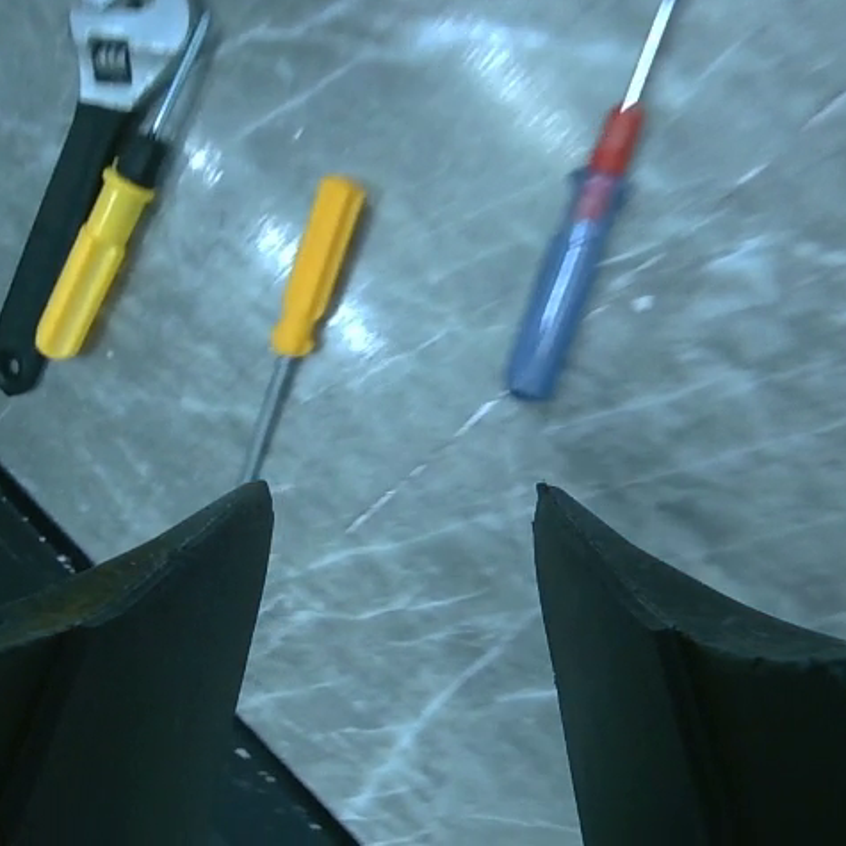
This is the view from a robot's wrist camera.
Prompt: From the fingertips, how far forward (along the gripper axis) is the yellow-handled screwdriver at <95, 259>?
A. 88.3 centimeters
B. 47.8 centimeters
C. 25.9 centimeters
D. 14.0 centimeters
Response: D.

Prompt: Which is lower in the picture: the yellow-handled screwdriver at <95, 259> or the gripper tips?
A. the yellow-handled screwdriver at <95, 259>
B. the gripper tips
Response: B.

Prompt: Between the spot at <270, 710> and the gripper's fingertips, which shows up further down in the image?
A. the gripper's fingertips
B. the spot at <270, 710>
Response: B.

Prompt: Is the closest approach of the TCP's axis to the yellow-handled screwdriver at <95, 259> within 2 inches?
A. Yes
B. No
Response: B.

